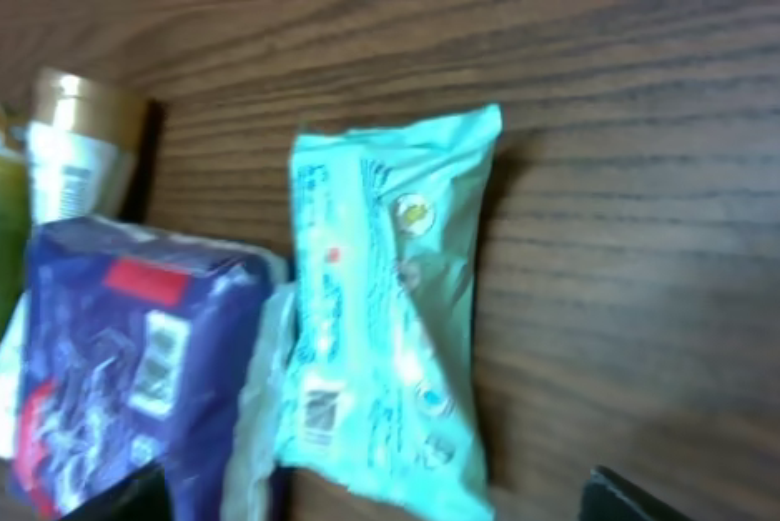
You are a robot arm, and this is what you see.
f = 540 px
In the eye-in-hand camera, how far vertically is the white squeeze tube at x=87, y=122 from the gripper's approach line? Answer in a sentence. Jog 42mm up.
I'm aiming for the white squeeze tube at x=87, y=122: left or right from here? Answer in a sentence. For the white squeeze tube at x=87, y=122, it's left.
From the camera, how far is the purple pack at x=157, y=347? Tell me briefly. Close to 180mm.
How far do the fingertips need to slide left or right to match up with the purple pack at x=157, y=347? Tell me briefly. Roughly 72mm to the left.
